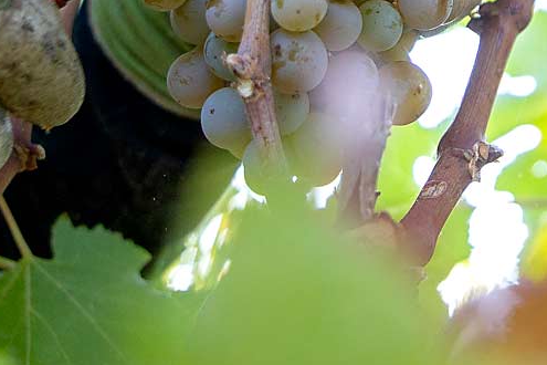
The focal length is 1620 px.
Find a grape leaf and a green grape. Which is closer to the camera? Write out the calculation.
Grape leaf: pixel (70, 316), depth ≈ 53.5 cm
Green grape: pixel (225, 121), depth ≈ 45.3 cm
Comparison: 45.3 < 53.5
Closer: green grape
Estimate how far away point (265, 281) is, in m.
0.309
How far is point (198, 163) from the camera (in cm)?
64.4
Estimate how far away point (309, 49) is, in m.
0.447
